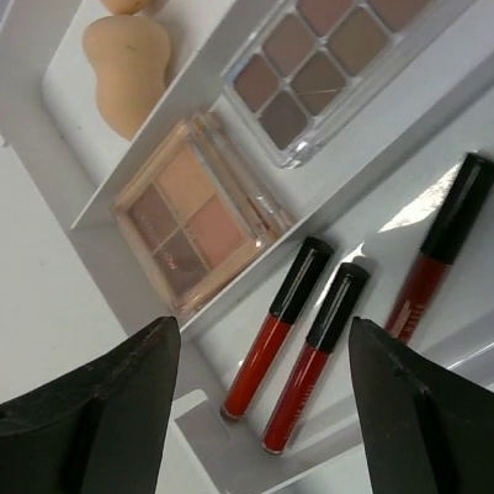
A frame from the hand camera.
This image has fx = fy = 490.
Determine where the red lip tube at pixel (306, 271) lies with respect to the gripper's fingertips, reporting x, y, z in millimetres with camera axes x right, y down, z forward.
18, -16, 54
